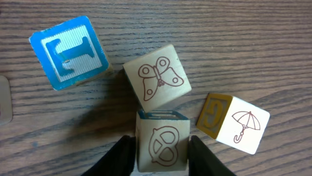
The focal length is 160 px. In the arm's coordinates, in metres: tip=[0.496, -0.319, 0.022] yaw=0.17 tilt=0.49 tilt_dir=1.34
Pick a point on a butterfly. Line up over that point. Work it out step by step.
Butterfly: pixel (157, 80)
Going straight down, the gripper lands at: (155, 144)
Offset right in the picture ≈ 0.000 m
Offset up in the picture ≈ 0.039 m
Picture right, in the arm's axes = (cos(yaw), sin(yaw)) = (cos(0.17), sin(0.17)) = (0.986, 0.169)
Picture up, in the arm's axes = (-sin(yaw), cos(yaw)) = (-0.169, 0.986)
Move = offset right × picture right + offset up × picture up = 0.000 × (0.986, 0.169) + 0.039 × (-0.169, 0.986) = (-0.007, 0.038) m
New position = tip + move = (0.496, -0.319) + (-0.007, 0.038) = (0.489, -0.281) m
Length of the move = √((-0.007)² + 0.038²) = 0.039 m
Already lined up (within 0.02 m)? 0.039 ≥ 0.02, so no
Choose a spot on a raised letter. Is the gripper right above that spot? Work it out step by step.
Raised letter: pixel (68, 51)
Going straight down, the gripper lands at: (155, 144)
Offset right in the picture ≈ -0.046 m
Offset up in the picture ≈ 0.052 m
Picture right, in the arm's axes = (cos(yaw), sin(yaw)) = (cos(0.17), sin(0.17)) = (0.986, 0.169)
Picture up, in the arm's axes = (-sin(yaw), cos(yaw)) = (-0.169, 0.986)
Move = offset right × picture right + offset up × picture up = -0.046 × (0.986, 0.169) + 0.052 × (-0.169, 0.986) = (-0.054, 0.043) m
New position = tip + move = (0.496, -0.319) + (-0.054, 0.043) = (0.442, -0.276) m
Length of the move = √((-0.054)² + 0.043²) = 0.069 m
Lined up (within 0.02 m)? 0.069 ≥ 0.02, so no
